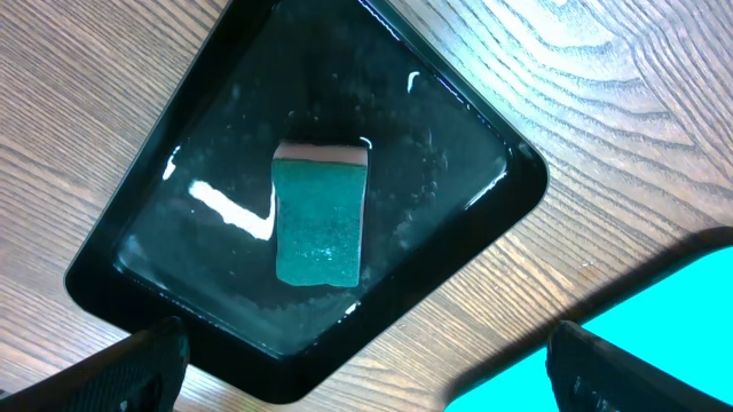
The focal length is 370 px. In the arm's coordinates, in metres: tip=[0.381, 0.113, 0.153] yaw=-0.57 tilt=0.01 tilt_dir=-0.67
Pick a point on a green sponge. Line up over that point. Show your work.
Green sponge: pixel (318, 172)
Spot straight below the gripper: (365, 164)
Error right in the image ≈ -0.027 m
Error up in the image ≈ -0.003 m
Image right, in the arm's axes = (cos(yaw), sin(yaw)) = (cos(-0.57), sin(-0.57)) = (0.842, -0.540)
Image up, in the arm's axes = (-sin(yaw), cos(yaw)) = (0.540, 0.842)
Move = error right * image right + error up * image up = -0.027 * (0.842, -0.540) + (-0.003) * (0.540, 0.842) = (-0.024, 0.012) m
Target = tip + move = (0.381, 0.113) + (-0.024, 0.012) = (0.357, 0.125) m
Distance to move = sqrt((-0.024)^2 + 0.012^2) = 0.027 m
Lined up before moving (within 0.02 m)? 0.027 >= 0.02, so no
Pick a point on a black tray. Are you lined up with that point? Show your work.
Black tray: pixel (316, 72)
Spot straight below the gripper: (365, 164)
Error right in the image ≈ -0.028 m
Error up in the image ≈ 0.047 m
Image right, in the arm's axes = (cos(yaw), sin(yaw)) = (cos(-0.57), sin(-0.57)) = (0.842, -0.540)
Image up, in the arm's axes = (-sin(yaw), cos(yaw)) = (0.540, 0.842)
Move = error right * image right + error up * image up = -0.028 * (0.842, -0.540) + 0.047 * (0.540, 0.842) = (0.002, 0.055) m
Target = tip + move = (0.381, 0.113) + (0.002, 0.055) = (0.383, 0.168) m
Distance to move = sqrt(0.002^2 + 0.055^2) = 0.055 m
Lined up (within 0.02 m)? 0.055 >= 0.02, so no
